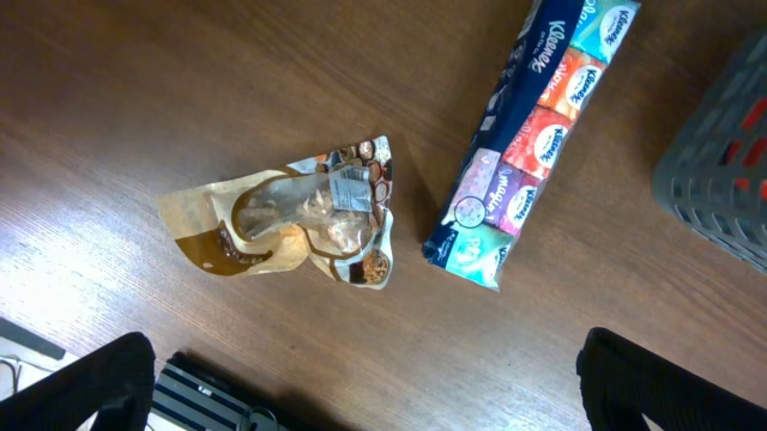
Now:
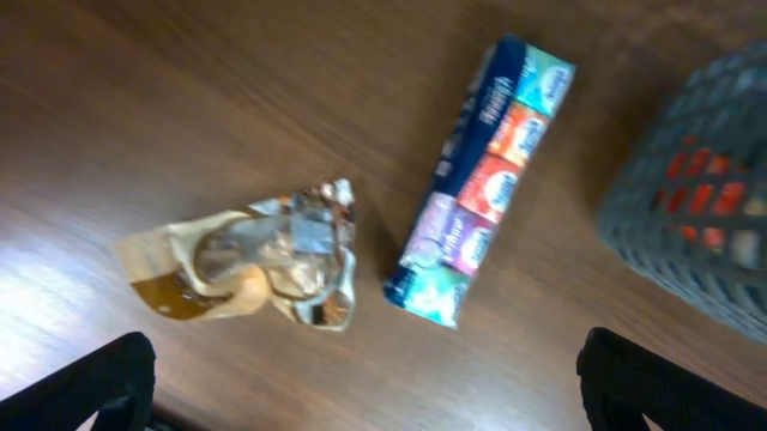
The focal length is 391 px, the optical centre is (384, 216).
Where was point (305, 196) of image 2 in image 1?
[342, 155]
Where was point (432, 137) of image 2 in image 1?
[475, 89]
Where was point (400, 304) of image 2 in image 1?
[440, 264]
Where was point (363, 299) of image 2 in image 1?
[402, 259]
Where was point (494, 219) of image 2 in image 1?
[541, 176]
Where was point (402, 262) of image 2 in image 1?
[443, 222]
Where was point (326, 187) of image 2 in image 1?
[364, 145]
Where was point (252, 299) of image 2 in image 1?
[291, 257]
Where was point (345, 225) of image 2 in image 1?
[384, 183]
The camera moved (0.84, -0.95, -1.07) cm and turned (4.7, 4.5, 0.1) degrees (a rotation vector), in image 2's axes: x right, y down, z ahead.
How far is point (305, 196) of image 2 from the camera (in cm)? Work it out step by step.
Match in image 1: (342, 155)
Lens distortion: small
Without the rotation = (342, 155) rotated by (-4.7, -4.5, -0.1) degrees = (311, 187)
Parallax in y = 187 - 196 = -9 px, too small to triangulate
Depth: about 39.5 cm
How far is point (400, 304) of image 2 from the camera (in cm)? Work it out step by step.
Match in image 1: (440, 264)
Lens distortion: small
Without the rotation = (440, 264) rotated by (-4.7, -4.5, -0.1) degrees = (410, 296)
Parallax in x = 410 - 400 = 10 px
Pixels from centre = 410 - 384 = 26 px
Depth = (focal length * move right - pixels from centre * move ahead) / parallax = (391 * 0.84 - 26 * (-1.07)) / 10 = (328.44 - (-27.82)) / 10 = 356.26 / 10 = 35.6 cm
